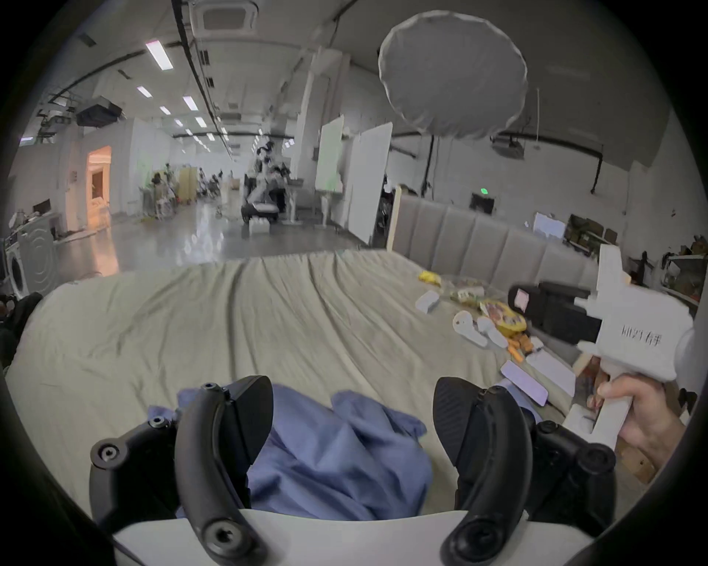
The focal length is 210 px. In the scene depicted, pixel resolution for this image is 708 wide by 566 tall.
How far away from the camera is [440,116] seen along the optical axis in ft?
2.927

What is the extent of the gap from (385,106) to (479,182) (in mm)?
4390

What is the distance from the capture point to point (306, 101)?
13.596 ft

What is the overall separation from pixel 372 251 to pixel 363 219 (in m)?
2.031

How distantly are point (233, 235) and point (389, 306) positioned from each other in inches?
122.89

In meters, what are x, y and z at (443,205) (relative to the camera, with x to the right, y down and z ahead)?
(0.424, -0.374, 0.899)

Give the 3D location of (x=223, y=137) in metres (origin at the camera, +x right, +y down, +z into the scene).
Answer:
(-4.154, -4.649, 4.764)

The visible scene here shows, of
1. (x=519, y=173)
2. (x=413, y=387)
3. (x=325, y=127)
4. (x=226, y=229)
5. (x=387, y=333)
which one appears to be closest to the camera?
(x=413, y=387)

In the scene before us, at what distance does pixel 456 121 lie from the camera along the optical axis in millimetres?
890

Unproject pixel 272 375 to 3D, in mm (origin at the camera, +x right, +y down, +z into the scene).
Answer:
(-157, 177, 361)

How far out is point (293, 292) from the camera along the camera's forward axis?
2.153ft

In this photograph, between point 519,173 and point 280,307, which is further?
point 519,173

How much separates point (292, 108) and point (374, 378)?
7564 millimetres

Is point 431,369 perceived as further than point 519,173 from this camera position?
No

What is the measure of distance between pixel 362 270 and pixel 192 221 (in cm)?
442.9

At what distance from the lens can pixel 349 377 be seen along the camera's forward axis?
1.294ft

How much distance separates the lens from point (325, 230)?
3728 mm

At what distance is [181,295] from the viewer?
0.512m

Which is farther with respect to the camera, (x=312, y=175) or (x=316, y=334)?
(x=312, y=175)

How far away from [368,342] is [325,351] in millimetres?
112

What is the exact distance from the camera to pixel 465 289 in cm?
70.1

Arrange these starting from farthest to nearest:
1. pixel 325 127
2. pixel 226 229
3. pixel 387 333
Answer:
pixel 325 127
pixel 226 229
pixel 387 333

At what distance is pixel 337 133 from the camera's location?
3.242m
